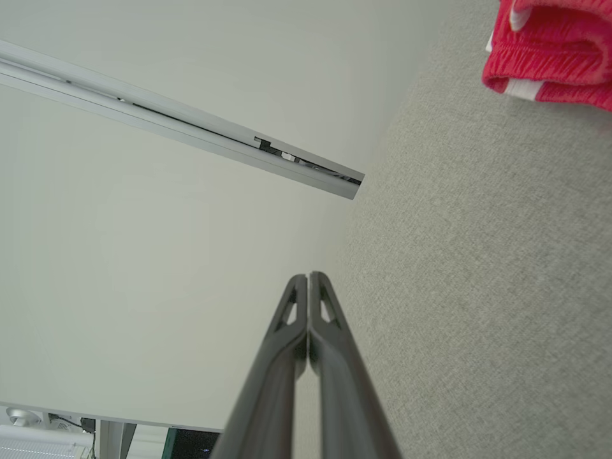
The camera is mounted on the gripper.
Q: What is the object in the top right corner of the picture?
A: It is a folded red fabric item with white parts.
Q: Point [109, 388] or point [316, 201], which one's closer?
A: point [316, 201]
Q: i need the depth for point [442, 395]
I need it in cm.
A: 17.8 cm
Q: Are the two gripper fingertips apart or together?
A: Together, nearly touching
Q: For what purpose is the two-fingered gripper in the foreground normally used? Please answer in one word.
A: Grasping
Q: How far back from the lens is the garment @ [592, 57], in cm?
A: 13.0 cm
